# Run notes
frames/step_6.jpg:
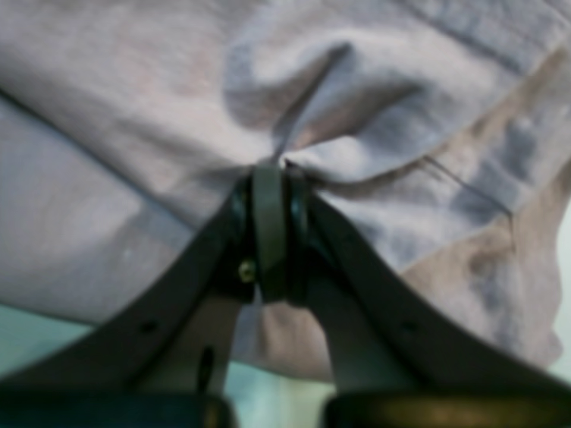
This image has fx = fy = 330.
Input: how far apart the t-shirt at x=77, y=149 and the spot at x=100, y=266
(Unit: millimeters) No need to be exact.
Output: Approx. 43 mm.
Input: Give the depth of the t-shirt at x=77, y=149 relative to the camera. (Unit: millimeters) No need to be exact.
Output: Approx. 116 mm.
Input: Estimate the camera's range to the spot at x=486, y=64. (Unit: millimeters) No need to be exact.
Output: Approx. 117 mm.
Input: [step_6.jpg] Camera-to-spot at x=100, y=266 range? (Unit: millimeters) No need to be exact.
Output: Approx. 114 mm.
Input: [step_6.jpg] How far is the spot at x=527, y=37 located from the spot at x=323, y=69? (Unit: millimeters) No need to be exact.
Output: Approx. 73 mm.
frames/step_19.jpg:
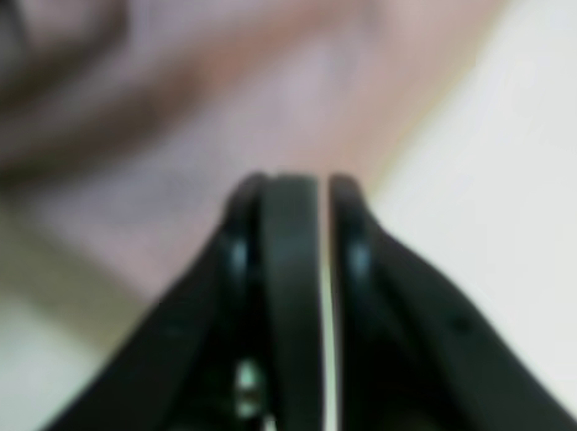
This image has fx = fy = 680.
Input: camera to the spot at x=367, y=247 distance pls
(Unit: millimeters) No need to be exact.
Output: Approx. 95 mm.
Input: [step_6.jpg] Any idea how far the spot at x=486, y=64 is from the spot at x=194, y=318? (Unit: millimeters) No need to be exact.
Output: Approx. 128 mm.
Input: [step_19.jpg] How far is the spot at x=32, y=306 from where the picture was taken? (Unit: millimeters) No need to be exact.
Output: Approx. 177 mm.
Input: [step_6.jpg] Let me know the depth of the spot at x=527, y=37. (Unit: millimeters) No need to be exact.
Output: Approx. 115 mm.
